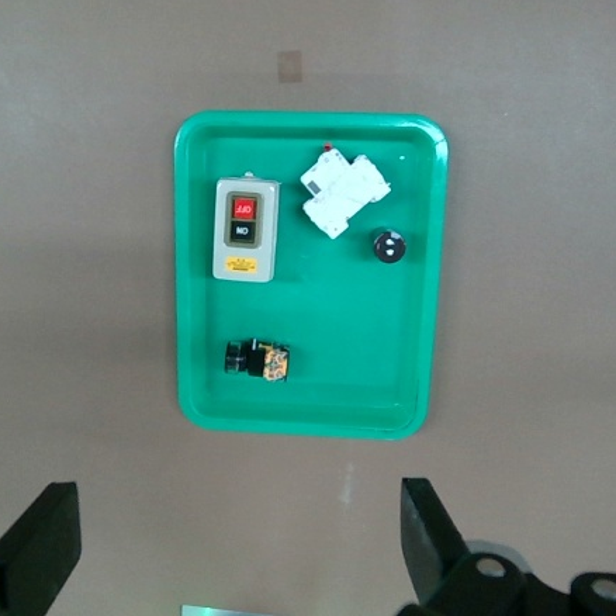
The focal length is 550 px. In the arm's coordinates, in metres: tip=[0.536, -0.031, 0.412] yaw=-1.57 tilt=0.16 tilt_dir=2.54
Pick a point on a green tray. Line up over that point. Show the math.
Green tray: at (352, 314)
Going straight down, the gripper lands at: (304, 255)
Error right in the image ≈ 0.050 m
Error up in the image ≈ -0.062 m
Image right, in the arm's axes = (cos(yaw), sin(yaw)) = (cos(-1.57), sin(-1.57)) = (0.001, -1.000)
Image up, in the arm's axes = (-sin(yaw), cos(yaw)) = (1.000, 0.001)
Move = error right * image right + error up * image up = 0.050 * (0.001, -1.000) + (-0.062) * (1.000, 0.001) = (-0.062, -0.050) m
Goal = tip + move = (0.536, -0.031) + (-0.062, -0.050) = (0.474, -0.081) m
Distance to move = sqrt((-0.062)^2 + (-0.050)^2) = 0.080 m
Lined up before moving (within 0.02 m)? 0.080 >= 0.02, so no
